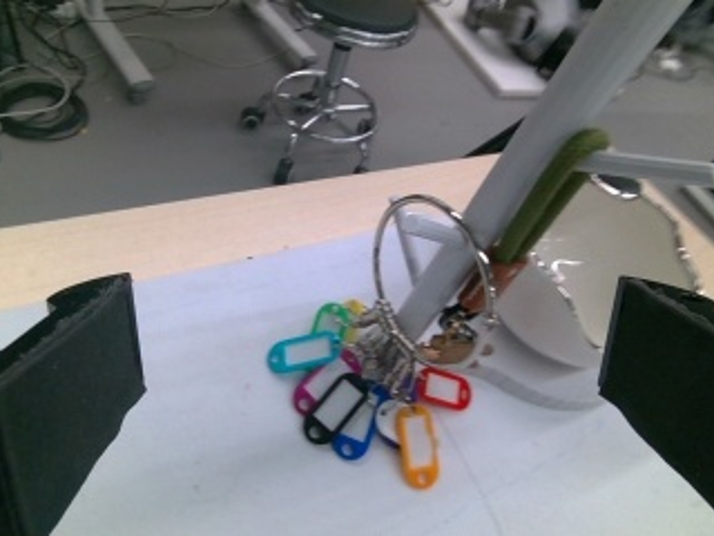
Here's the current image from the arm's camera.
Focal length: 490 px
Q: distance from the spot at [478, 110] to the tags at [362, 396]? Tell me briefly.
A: approx 174.0 centimetres
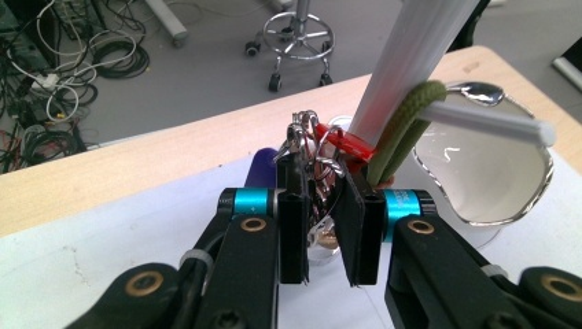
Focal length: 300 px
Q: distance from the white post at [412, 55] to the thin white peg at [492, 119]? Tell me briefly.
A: approx 3.3 centimetres
